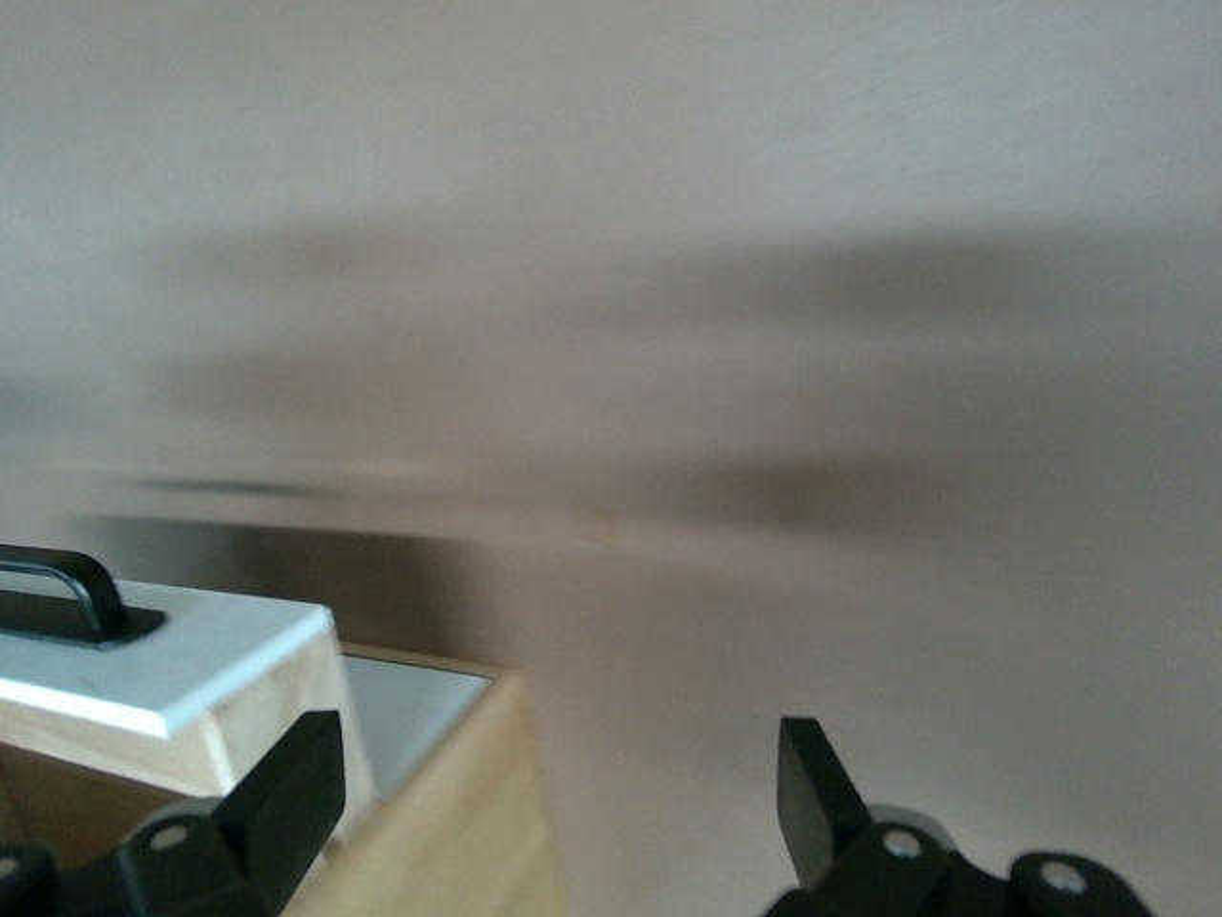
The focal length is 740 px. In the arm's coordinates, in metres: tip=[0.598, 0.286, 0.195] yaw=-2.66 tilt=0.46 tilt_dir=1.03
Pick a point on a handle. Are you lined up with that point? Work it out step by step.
Handle: pixel (96, 619)
Where the gripper would land: (756, 454)
Offset right in the picture: about -0.220 m
Offset up in the picture: about -0.041 m
Picture right, in the arm's axes = (cos(yaw), sin(yaw)) = (cos(-2.66), sin(-2.66)) = (-0.886, -0.463)
Picture up, in the arm's axes = (-sin(yaw), cos(yaw)) = (0.463, -0.886)
Move = offset right * picture right + offset up * picture up = -0.220 * (-0.886, -0.463) + (-0.041) * (0.463, -0.886) = (0.176, 0.138) m
New position = tip + move = (0.598, 0.286) + (0.176, 0.138) = (0.774, 0.424) m
Distance to move = sqrt(0.176^2 + 0.138^2) = 0.224 m
Lined up (within 0.02 m)? 0.224 >= 0.02, so no
